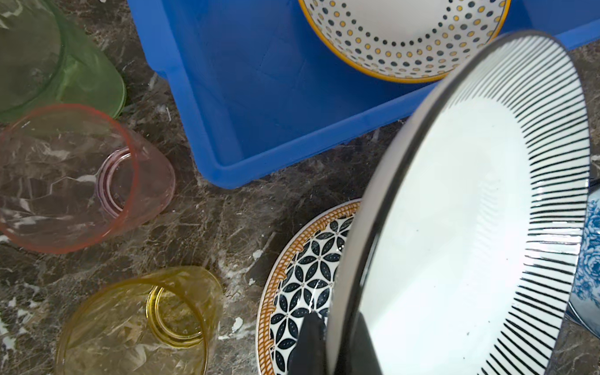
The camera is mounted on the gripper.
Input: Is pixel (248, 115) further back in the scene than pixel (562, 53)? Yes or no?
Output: yes
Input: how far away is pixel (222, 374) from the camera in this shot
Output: about 11.0 in
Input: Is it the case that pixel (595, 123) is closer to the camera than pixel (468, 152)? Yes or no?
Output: no
